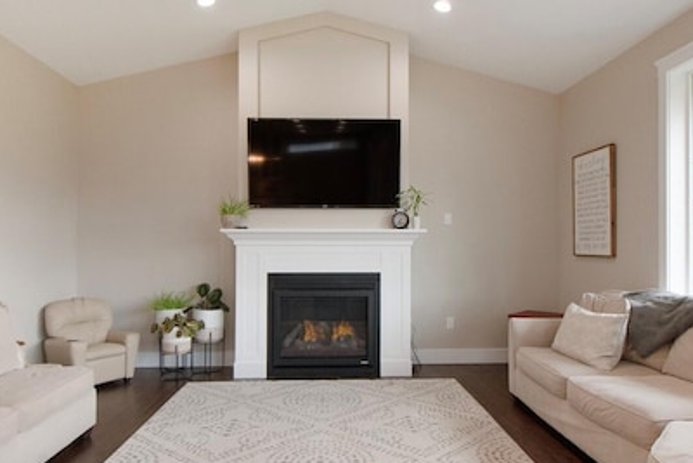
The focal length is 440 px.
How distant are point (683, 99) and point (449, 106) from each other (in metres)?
1.98

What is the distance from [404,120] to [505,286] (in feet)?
6.43

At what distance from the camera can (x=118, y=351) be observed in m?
3.70

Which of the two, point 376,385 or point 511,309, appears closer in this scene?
point 376,385

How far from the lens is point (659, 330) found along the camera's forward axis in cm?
252

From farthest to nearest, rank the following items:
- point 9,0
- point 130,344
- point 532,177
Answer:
point 532,177
point 130,344
point 9,0

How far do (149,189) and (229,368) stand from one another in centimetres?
191

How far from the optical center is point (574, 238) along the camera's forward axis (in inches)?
164

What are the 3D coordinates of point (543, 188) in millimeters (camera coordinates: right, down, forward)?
(2027, -437, 4498)

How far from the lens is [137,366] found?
4.25 metres

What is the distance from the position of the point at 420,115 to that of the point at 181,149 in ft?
7.91

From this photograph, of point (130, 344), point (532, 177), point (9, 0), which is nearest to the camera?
point (9, 0)

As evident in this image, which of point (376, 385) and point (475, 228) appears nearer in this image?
point (376, 385)

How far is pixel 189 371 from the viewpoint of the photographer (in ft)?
13.4

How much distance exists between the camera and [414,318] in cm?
441

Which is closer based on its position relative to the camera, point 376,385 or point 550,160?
point 376,385

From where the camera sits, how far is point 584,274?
4.02 metres

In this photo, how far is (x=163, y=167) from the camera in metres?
4.41

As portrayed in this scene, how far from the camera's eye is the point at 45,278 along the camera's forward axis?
3.90 metres

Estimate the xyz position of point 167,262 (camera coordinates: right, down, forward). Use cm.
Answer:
(-175, 31, 435)

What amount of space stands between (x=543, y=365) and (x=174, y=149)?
148 inches

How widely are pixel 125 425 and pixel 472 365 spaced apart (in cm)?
304

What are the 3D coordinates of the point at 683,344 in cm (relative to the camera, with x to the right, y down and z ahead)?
(188, 63, 240)
